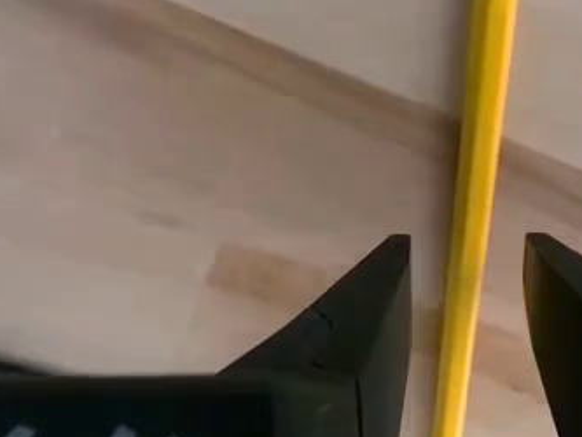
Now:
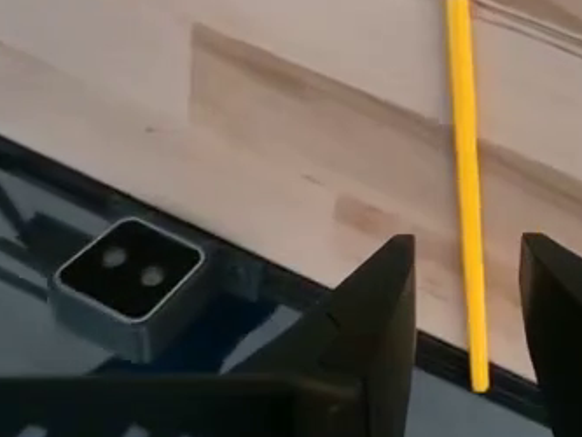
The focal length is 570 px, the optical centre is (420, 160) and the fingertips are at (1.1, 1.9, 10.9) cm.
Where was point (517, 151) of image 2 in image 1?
[549, 154]
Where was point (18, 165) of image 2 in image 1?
out of view
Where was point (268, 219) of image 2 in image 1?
[69, 298]
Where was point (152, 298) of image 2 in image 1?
out of view
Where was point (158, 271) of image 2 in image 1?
out of view
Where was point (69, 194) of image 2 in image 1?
out of view
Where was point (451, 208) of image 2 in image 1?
[431, 253]
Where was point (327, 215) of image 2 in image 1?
[199, 280]
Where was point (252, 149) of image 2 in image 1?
[26, 160]
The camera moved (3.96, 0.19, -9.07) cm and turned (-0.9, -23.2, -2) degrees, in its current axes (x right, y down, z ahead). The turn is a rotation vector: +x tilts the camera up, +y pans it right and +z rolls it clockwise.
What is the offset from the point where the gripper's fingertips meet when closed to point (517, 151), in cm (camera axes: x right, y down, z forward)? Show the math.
Same point in image 1: (549, 154)
Lens distortion: small
With the camera's turn undone = (549, 154) rotated by (0.9, 23.2, 2) degrees = (834, 153)
Shift in x = 834 − 517 = 317 px
Pixels from centre = 834 − 420 = 414 px
Depth = (focal length × move right − pixels from centre × move ahead) / shift = (570 × 3.96 − 414 × (-9.07)) / 317 = (2257.2 − (-3754.98)) / 317 = 6012.18 / 317 = 19.0 cm
Right of the camera = (x − centre x) × depth / focal length = (517 − 420) × 19.0 / 570 = 3.2 cm
Down from the camera = (y − centre y) × depth / focal length = (151 − 160) × 19.0 / 570 = -0.3 cm
From the fingertips = (right, down, depth) − fingertips = (3.2, -0.3, 19.0) − (1.1, 1.9, 10.9) = (2.1, -2.2, 8.1) cm
Between the fingers? no
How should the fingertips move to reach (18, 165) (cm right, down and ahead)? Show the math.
Same point in image 1: out of view, so can't triangulate
Depth by eye ≈ 27.6 cm
Right of the camera ≈ -19.7 cm
Down from the camera ≈ 0.3 cm
From the fingertips = (right, down, depth) − fingertips = (-19.7, 0.3, 27.6) − (1.1, 1.9, 10.9) = (-20.8, -1.6, 16.7) cm
Between the fingers? no
